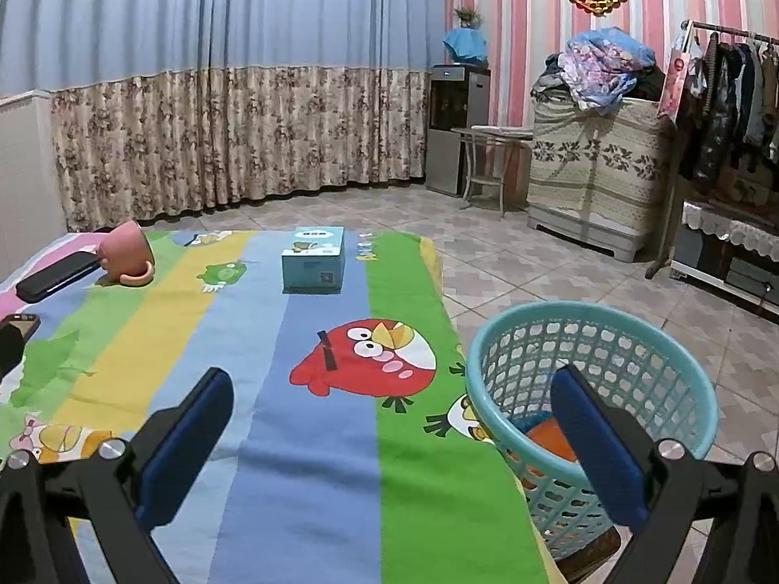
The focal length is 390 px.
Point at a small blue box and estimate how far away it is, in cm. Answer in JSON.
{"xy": [313, 260], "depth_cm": 45.2}
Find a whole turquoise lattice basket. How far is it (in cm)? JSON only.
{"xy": [642, 370], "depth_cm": 35.5}
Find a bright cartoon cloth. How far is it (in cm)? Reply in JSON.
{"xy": [355, 516], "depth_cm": 18.9}
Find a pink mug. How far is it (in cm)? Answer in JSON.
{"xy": [124, 252], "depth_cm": 44.1}
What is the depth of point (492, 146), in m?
2.705
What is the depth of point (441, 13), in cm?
287.2
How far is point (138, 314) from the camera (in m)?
0.381
